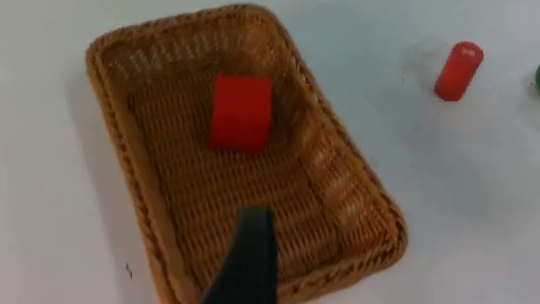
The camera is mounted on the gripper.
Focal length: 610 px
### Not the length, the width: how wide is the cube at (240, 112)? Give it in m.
0.049 m

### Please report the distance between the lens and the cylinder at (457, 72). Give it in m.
0.585 m

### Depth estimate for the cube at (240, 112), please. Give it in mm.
513 mm

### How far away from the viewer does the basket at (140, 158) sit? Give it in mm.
516 mm

